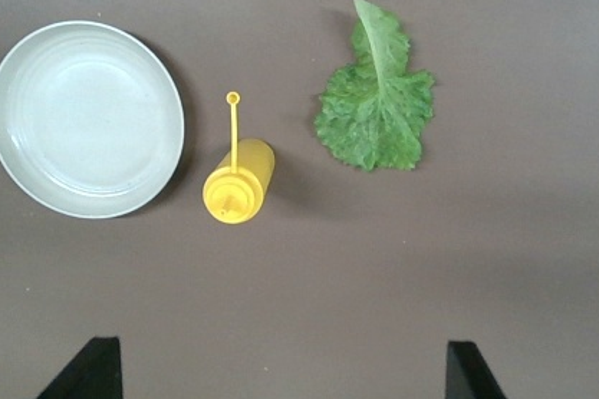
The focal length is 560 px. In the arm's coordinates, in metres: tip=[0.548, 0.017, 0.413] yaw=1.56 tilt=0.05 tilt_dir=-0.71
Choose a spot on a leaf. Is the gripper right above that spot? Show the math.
Leaf: at (377, 105)
Going straight down, the gripper lands at: (324, 146)
Offset right in the picture ≈ 0.053 m
Offset up in the picture ≈ 0.043 m
Picture right, in the arm's axes = (cos(yaw), sin(yaw)) = (cos(1.56), sin(1.56)) = (0.011, 1.000)
Picture up, in the arm's axes = (-sin(yaw), cos(yaw)) = (-1.000, 0.011)
Move = offset right · picture right + offset up · picture up = 0.053 · (0.011, 1.000) + 0.043 · (-1.000, 0.011) = (-0.042, 0.053) m
New position = tip + move = (0.548, 0.017) + (-0.042, 0.053) = (0.506, 0.070) m
Distance to move = √((-0.042)² + 0.053²) = 0.068 m
Lined up (within 0.02 m)? 0.068 ≥ 0.02, so no
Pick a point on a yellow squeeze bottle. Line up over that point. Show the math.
Yellow squeeze bottle: at (237, 184)
Going straight down, the gripper lands at: (324, 146)
Offset right in the picture ≈ -0.063 m
Offset up in the picture ≈ -0.008 m
Picture right, in the arm's axes = (cos(yaw), sin(yaw)) = (cos(1.56), sin(1.56)) = (0.011, 1.000)
Picture up, in the arm's axes = (-sin(yaw), cos(yaw)) = (-1.000, 0.011)
Move = offset right · picture right + offset up · picture up = -0.063 · (0.011, 1.000) + (-0.008) · (-1.000, 0.011) = (0.007, -0.063) m
New position = tip + move = (0.548, 0.017) + (0.007, -0.063) = (0.555, -0.046) m
Distance to move = √(0.007² + (-0.063)²) = 0.063 m
Lined up already (within 0.02 m)? 0.063 ≥ 0.02, so no
